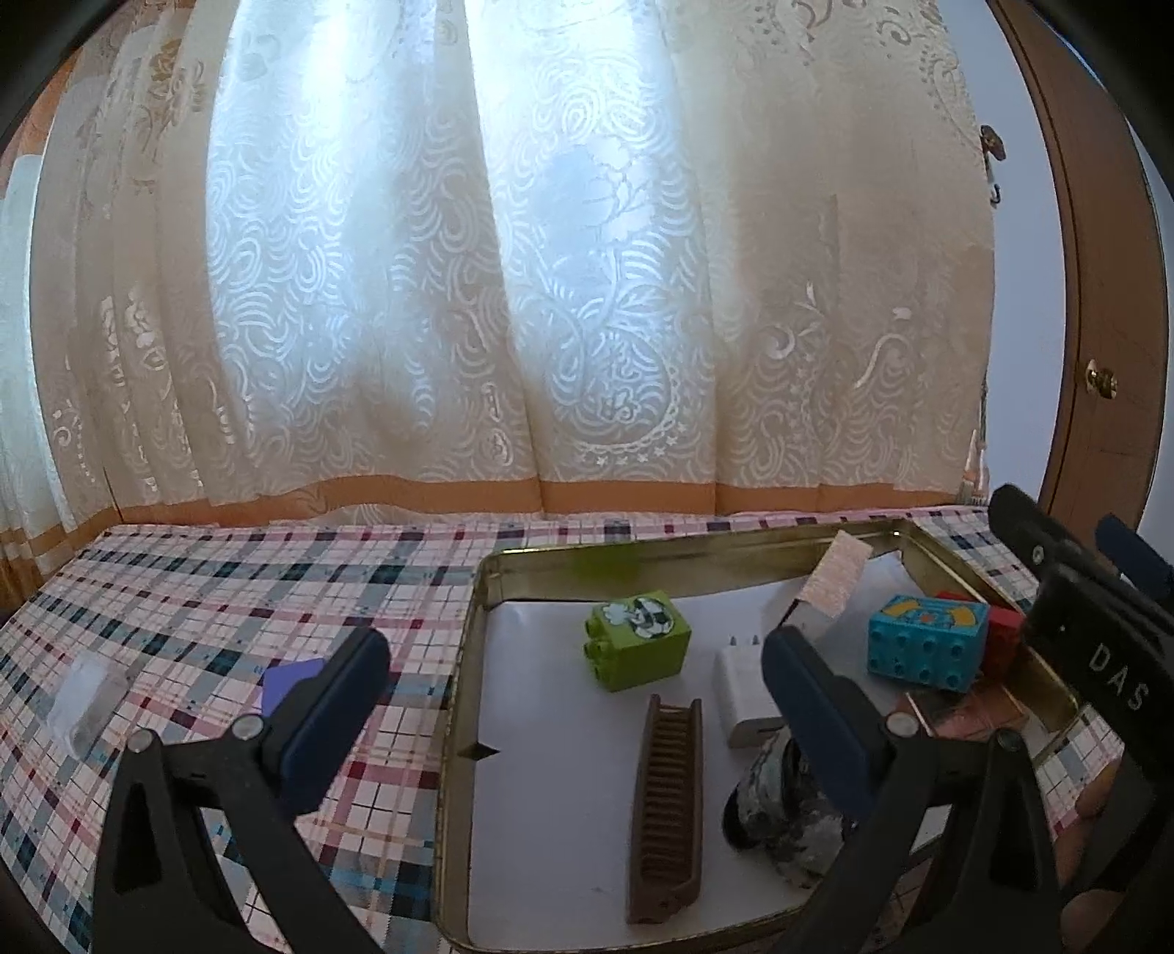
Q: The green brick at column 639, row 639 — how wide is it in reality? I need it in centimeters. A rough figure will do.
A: 5
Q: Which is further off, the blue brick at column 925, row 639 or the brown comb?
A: blue brick
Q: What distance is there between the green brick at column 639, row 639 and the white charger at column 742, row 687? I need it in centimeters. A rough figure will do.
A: 5
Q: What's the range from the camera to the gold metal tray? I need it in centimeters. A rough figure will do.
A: 19
